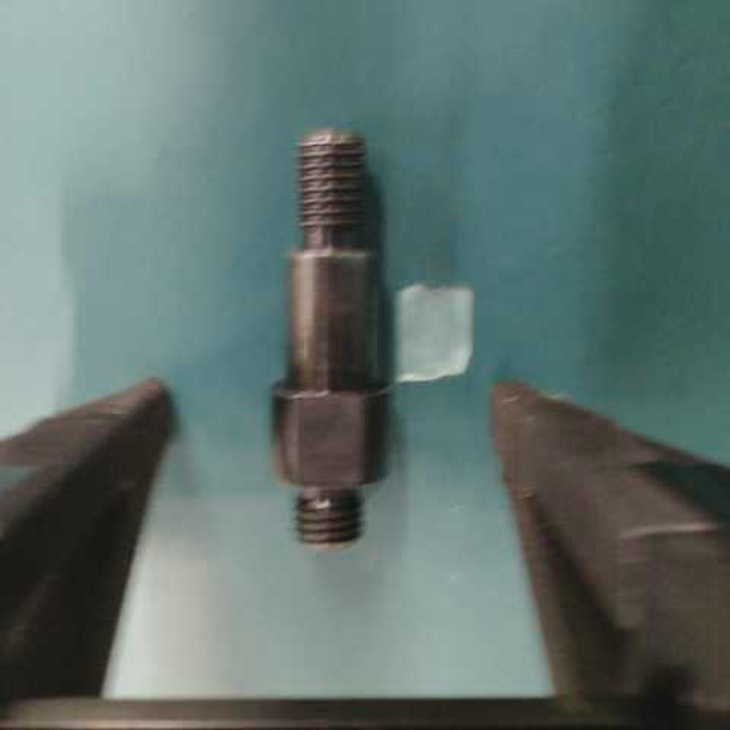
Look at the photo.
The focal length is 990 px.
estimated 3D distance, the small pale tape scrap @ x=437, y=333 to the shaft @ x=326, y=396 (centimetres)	2.5
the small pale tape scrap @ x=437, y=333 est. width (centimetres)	1.3
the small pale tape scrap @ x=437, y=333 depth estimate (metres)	0.165
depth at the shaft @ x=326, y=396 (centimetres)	15.2
